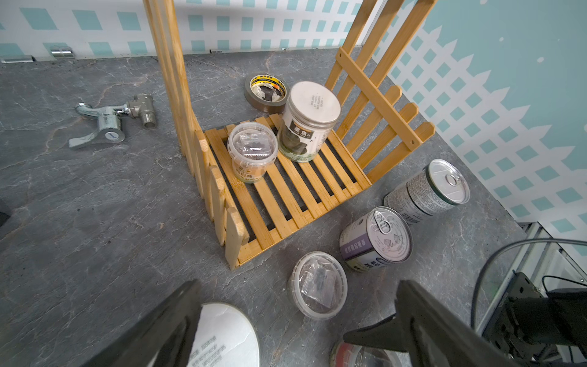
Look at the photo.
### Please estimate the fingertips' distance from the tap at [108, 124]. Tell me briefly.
Close to 354 mm.

